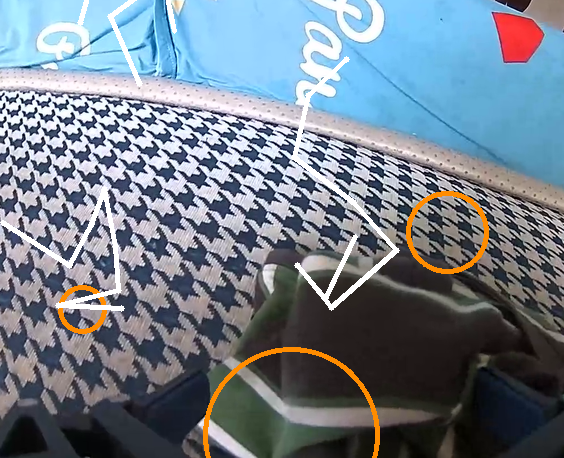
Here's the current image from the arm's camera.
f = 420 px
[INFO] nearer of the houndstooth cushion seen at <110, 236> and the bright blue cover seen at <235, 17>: houndstooth cushion
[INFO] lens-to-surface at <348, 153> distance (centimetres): 35.6
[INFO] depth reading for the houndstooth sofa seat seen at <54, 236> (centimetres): 24.3
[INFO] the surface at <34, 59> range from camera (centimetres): 40.0
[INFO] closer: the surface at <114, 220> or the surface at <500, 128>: surface at <114, 220>
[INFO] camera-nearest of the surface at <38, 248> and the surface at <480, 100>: surface at <38, 248>
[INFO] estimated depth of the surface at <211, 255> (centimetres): 25.0
